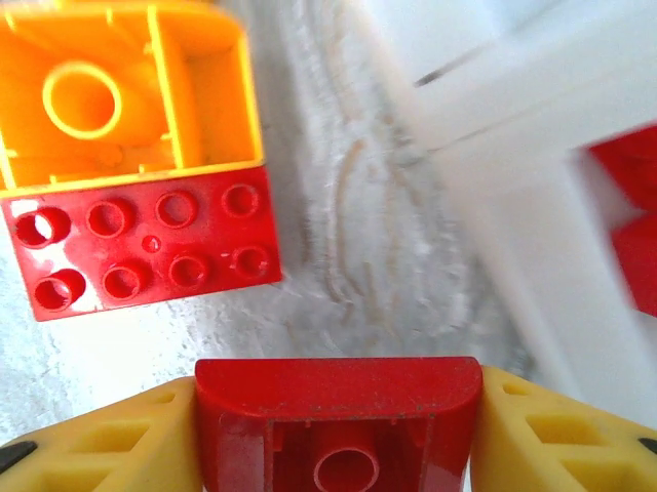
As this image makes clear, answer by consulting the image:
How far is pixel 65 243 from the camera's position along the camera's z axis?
0.315 ft

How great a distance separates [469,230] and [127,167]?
0.109 m

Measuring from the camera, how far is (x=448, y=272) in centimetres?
14.0

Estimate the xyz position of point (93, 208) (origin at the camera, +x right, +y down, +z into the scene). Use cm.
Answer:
(-5.6, -0.9, 9.4)

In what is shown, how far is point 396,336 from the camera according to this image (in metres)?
0.141

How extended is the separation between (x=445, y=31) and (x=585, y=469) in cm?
9.0

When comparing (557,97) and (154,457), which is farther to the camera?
(557,97)

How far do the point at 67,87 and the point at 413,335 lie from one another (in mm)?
121

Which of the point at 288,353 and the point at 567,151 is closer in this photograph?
the point at 567,151

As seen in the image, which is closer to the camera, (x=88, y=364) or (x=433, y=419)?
(x=433, y=419)

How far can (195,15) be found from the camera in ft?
0.249

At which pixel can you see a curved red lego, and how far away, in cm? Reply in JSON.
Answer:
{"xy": [339, 410], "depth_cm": 7.4}

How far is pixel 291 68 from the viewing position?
11.8cm

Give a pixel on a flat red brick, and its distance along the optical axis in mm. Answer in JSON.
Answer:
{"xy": [144, 241], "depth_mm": 100}

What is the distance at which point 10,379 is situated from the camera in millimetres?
120

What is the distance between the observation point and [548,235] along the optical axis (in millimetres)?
110

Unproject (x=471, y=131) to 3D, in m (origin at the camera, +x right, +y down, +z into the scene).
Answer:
(0.037, -0.030, 0.103)

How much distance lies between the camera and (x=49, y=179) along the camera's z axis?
0.081 meters

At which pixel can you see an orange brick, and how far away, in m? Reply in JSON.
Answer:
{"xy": [113, 92], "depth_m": 0.074}

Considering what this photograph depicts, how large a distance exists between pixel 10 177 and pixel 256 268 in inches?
2.17
